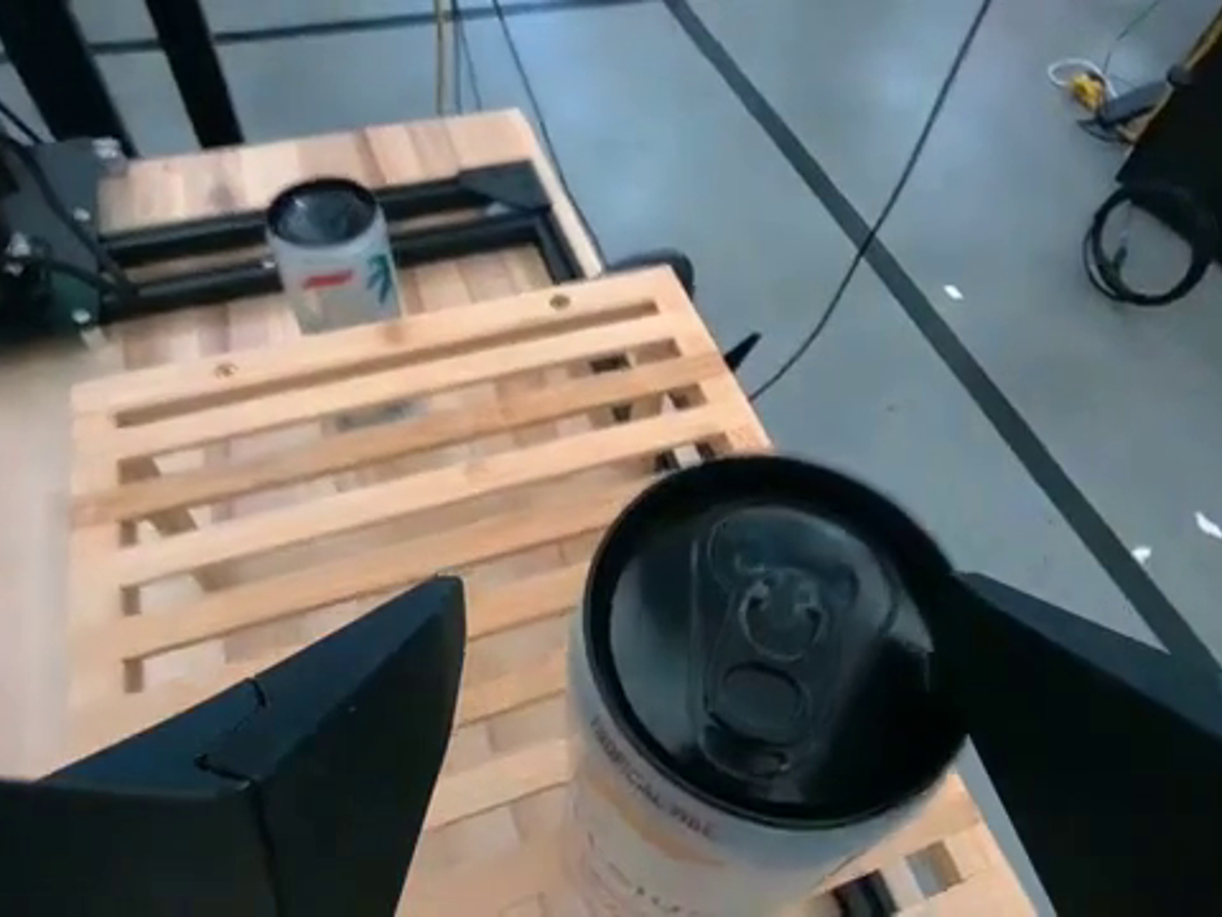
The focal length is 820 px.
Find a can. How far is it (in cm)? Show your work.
Pixel: (770, 729)
Edges: (571, 686), (940, 686)
Apparent span = 940 - 571 = 369 px
Real span: about 4.9 cm
Distance from the camera = focal length * real span / apparent span = 820 * 4.9 / 369 = 10.9 cm
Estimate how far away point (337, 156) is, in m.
0.67
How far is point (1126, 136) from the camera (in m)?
2.38
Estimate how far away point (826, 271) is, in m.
1.94
